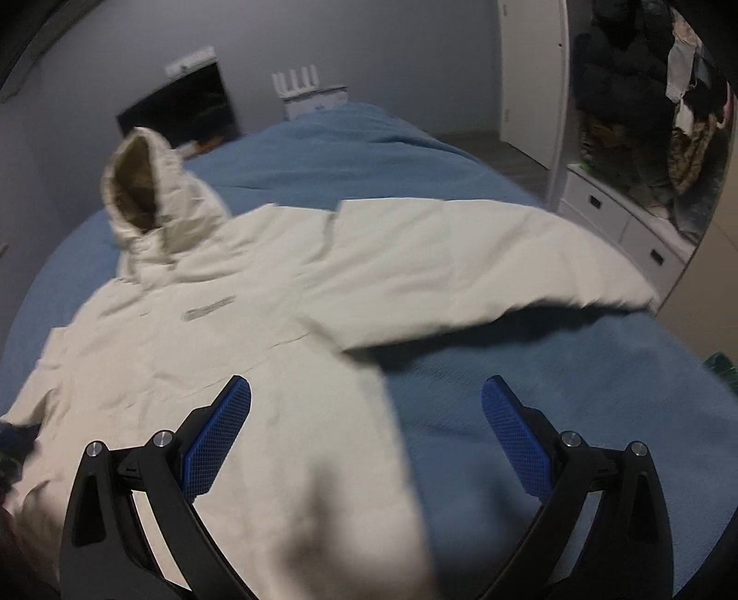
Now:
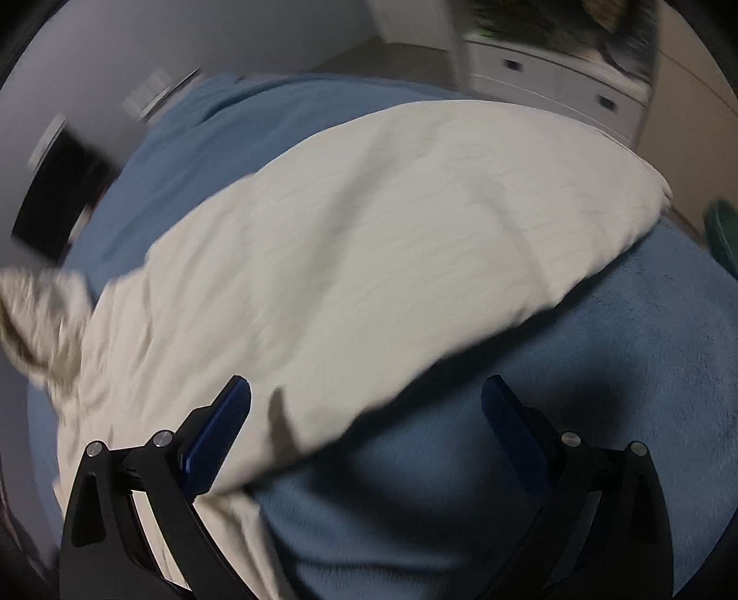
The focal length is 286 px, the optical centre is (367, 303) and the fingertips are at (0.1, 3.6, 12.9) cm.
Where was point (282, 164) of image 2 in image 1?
[470, 206]
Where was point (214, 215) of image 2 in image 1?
[421, 209]
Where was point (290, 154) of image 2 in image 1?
[475, 203]
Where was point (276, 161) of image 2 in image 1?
[465, 202]
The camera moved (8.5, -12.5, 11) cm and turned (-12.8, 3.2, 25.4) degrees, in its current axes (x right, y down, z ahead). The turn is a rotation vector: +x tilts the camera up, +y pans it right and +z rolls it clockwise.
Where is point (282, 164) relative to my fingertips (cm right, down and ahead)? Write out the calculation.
Same point in image 1: (470, 206)
Lens distortion: too large to triangulate
Depth ≈ 16.9 cm
Right of the camera ≈ -5.7 cm
Down from the camera ≈ -9.3 cm
Offset = (right, down, depth) − fingertips = (-5.7, -9.3, 16.9) − (0.1, 3.6, 12.9) = (-5.8, -12.9, 4.0) cm
Is that point where the fingertips would close? no
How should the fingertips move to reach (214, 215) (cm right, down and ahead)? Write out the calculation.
Same point in image 1: (421, 209)
Lens distortion: too large to triangulate
Depth ≈ 17.2 cm
Right of the camera ≈ -10.7 cm
Down from the camera ≈ -6.1 cm
Offset = (right, down, depth) − fingertips = (-10.7, -6.1, 17.2) − (0.1, 3.6, 12.9) = (-10.8, -9.7, 4.3) cm
Is that point where the fingertips would close? no
